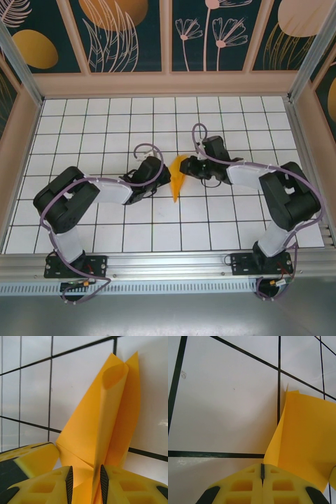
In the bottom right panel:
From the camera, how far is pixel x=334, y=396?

Pixel x=334, y=396 lies at roughly 9 inches from the camera.

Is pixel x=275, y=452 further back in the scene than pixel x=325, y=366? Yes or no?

no

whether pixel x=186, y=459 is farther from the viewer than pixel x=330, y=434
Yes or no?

no

